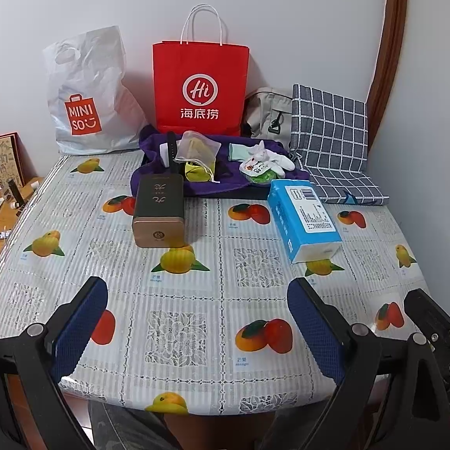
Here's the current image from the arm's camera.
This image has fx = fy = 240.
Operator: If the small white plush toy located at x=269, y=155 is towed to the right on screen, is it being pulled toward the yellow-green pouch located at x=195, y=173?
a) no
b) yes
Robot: a
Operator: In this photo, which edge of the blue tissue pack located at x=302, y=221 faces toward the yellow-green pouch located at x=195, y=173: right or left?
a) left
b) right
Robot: a
